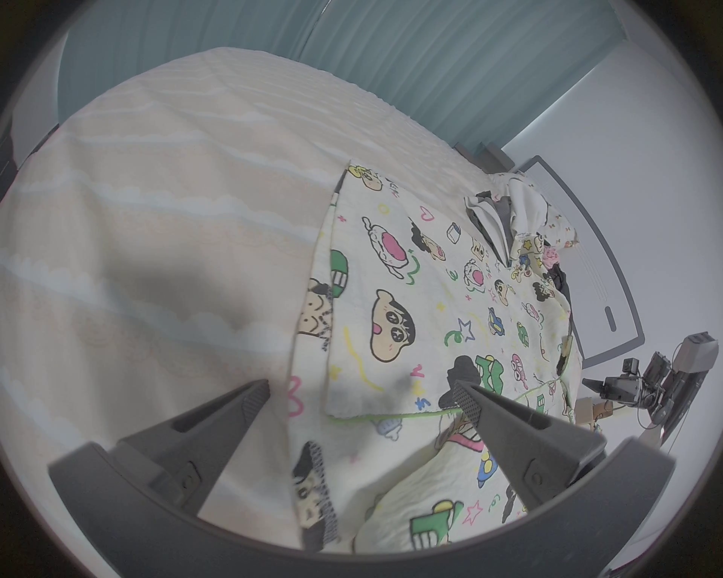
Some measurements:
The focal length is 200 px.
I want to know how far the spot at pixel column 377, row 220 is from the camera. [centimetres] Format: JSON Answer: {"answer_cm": 17.1}
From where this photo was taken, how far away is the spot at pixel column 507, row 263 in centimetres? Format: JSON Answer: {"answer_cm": 35.3}
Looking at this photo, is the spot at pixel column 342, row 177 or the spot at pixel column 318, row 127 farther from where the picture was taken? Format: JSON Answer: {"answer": "spot at pixel column 318, row 127"}
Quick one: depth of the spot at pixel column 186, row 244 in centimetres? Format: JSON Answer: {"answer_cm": 8.6}
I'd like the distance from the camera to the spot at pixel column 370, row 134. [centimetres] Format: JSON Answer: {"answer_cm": 30.8}
